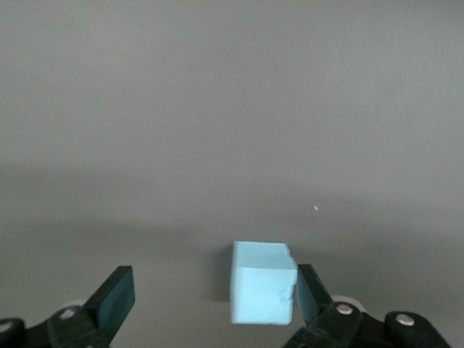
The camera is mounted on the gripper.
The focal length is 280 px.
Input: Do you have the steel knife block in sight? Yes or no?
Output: No
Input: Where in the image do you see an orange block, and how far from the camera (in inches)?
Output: Can't see any orange block
